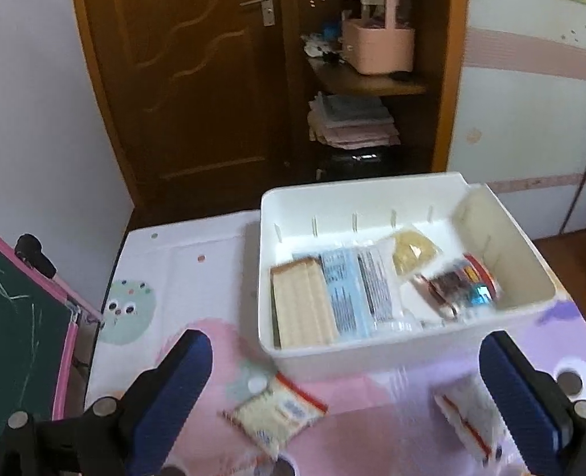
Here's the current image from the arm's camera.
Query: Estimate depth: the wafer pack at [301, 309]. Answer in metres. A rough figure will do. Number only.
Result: 0.37
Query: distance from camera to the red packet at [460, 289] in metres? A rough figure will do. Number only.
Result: 0.39
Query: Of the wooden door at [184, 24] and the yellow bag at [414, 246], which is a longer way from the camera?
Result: wooden door
